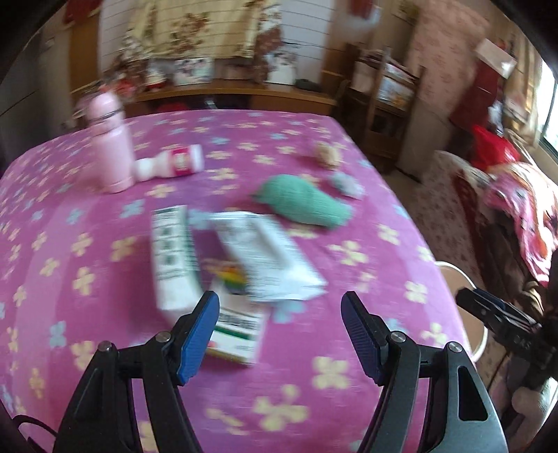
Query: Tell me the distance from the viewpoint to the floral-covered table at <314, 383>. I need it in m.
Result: 0.165 meters.
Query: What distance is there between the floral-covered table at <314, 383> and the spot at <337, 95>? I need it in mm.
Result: 1792 millimeters.
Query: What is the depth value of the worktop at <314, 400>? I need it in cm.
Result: 15.4 centimeters.
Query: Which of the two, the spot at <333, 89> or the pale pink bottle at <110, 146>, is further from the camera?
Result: The spot at <333, 89>.
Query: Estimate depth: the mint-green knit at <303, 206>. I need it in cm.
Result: 27.1 centimeters.
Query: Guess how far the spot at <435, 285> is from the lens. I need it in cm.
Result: 26.1 centimeters.
